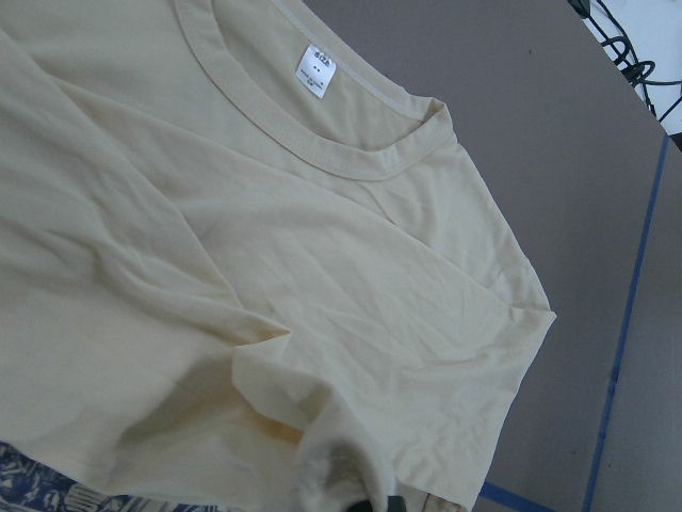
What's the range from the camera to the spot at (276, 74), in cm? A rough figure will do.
Somewhere near 27 cm.
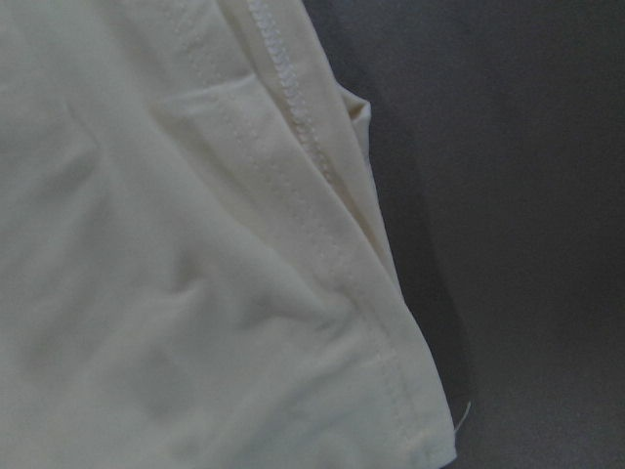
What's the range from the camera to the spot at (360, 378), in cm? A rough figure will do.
Somewhere near 16 cm.
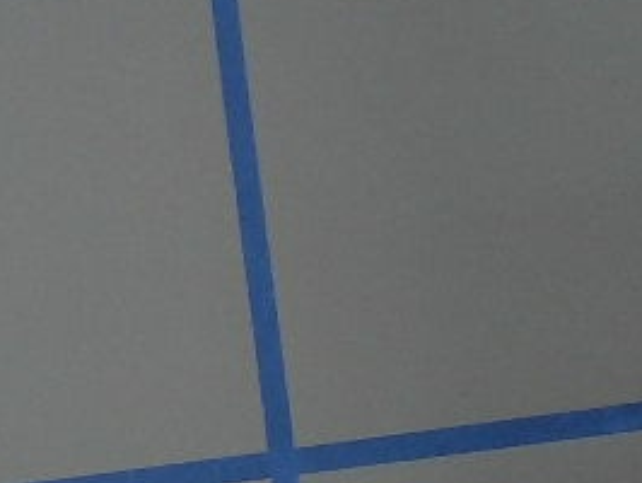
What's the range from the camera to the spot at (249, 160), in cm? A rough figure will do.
Somewhere near 43 cm.
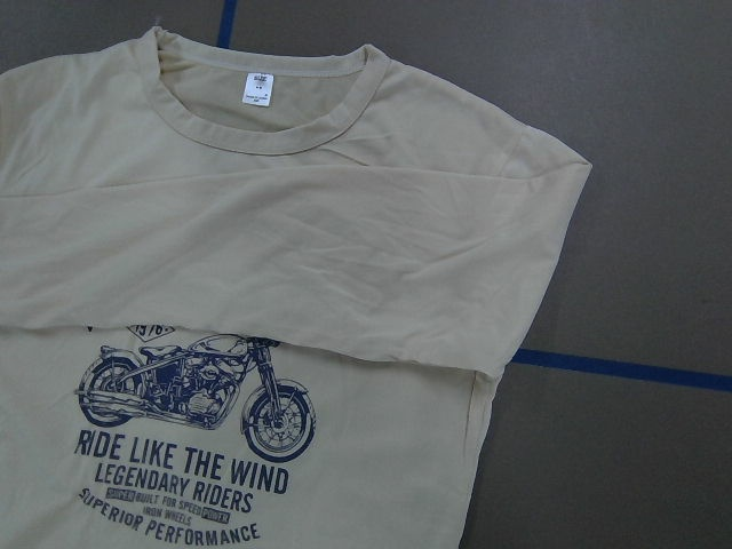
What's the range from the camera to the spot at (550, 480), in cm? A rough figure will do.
Somewhere near 34 cm.
